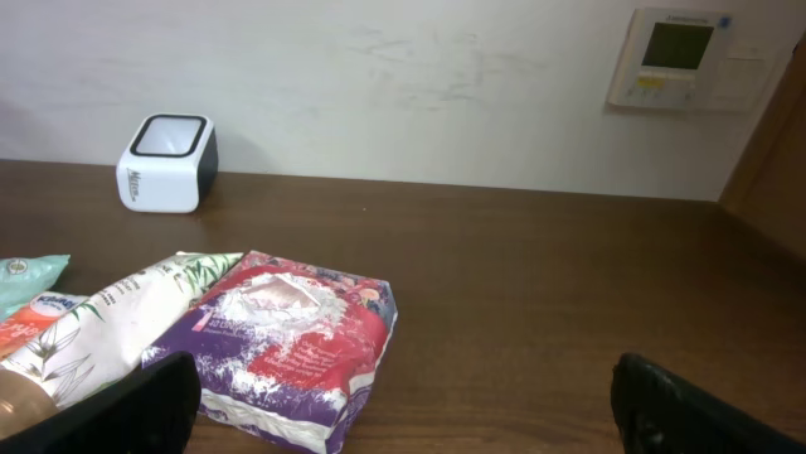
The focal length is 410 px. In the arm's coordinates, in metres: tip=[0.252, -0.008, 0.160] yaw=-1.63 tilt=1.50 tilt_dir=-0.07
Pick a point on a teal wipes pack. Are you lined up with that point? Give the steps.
Teal wipes pack: pixel (29, 275)
Going straight down, the gripper lands: below the picture
Error right in the picture ≈ -0.290 m
Error up in the picture ≈ 0.200 m
Picture right, in the arm's axes = (cos(yaw), sin(yaw)) = (cos(-1.63), sin(-1.63)) = (-0.059, -0.998)
Picture up, in the arm's axes = (-sin(yaw), cos(yaw)) = (0.998, -0.059)
Move = error right × picture right + error up × picture up = -0.290 × (-0.059, -0.998) + 0.200 × (0.998, -0.059) = (0.217, 0.278) m
Target = tip + move = (0.252, -0.008) + (0.217, 0.278) = (0.469, 0.270) m
Distance to move = √(0.217² + 0.278²) = 0.353 m
Lined up (within 0.02 m)? 0.353 ≥ 0.02, so no
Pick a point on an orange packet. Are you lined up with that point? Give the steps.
Orange packet: pixel (52, 304)
Going straight down, the gripper lands: below the picture
Error right in the picture ≈ -0.256 m
Error up in the picture ≈ 0.174 m
Picture right, in the arm's axes = (cos(yaw), sin(yaw)) = (cos(-1.63), sin(-1.63)) = (-0.059, -0.998)
Picture up, in the arm's axes = (-sin(yaw), cos(yaw)) = (0.998, -0.059)
Move = error right × picture right + error up × picture up = -0.256 × (-0.059, -0.998) + 0.174 × (0.998, -0.059) = (0.189, 0.245) m
Target = tip + move = (0.252, -0.008) + (0.189, 0.245) = (0.441, 0.237) m
Distance to move = √(0.189² + 0.245²) = 0.309 m
Lined up (within 0.02 m)? 0.309 ≥ 0.02, so no
